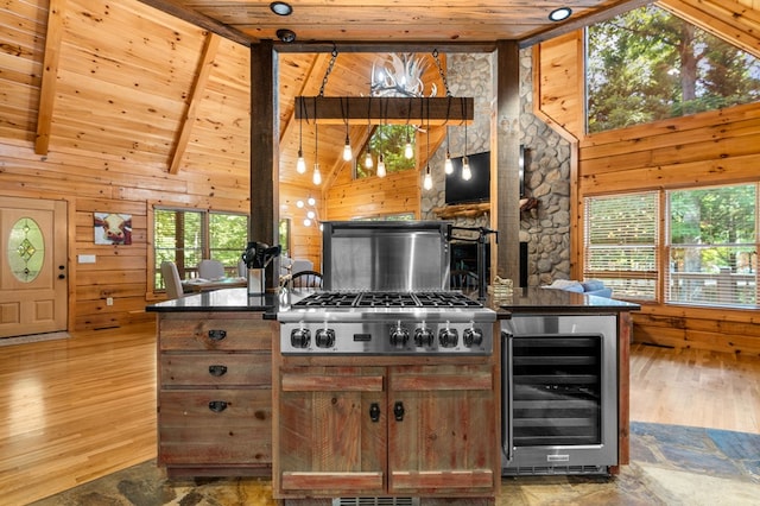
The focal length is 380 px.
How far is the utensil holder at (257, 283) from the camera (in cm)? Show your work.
Edges: (256, 268), (256, 295)
Physical size ~ 16.4 cm
Size in the image = 295 - 268 = 27 px
Distance from the camera = focal length * physical size / size in the image = 380 * 16.4 / 27 = 230.8 cm
